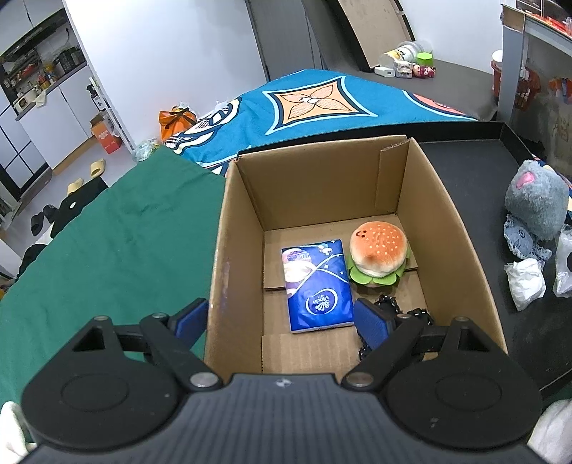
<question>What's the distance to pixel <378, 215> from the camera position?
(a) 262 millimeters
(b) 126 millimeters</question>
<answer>(a) 262 millimeters</answer>
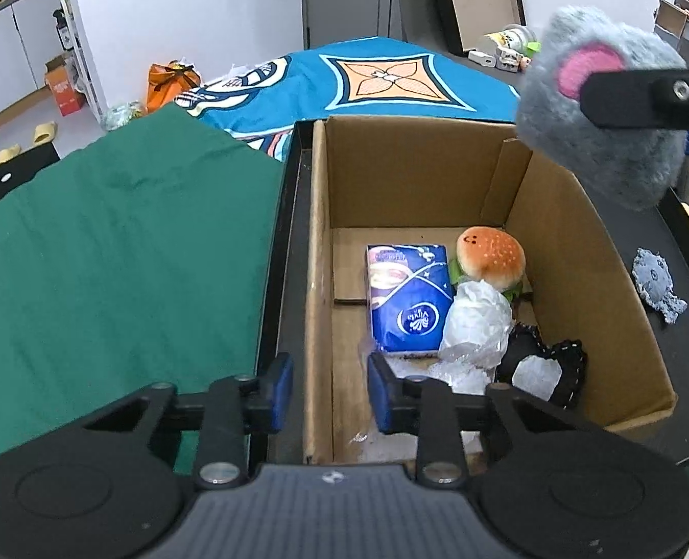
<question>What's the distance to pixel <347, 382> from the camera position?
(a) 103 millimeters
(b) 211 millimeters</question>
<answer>(b) 211 millimeters</answer>
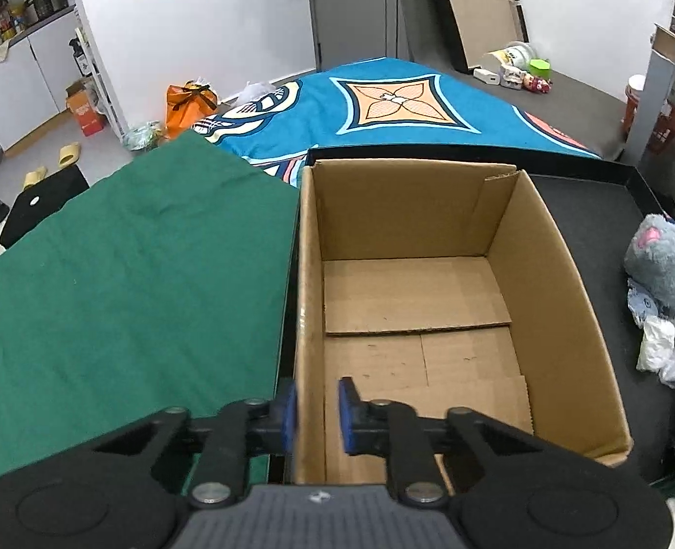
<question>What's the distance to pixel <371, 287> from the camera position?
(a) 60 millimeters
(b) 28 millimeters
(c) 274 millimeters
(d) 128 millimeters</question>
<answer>(c) 274 millimeters</answer>
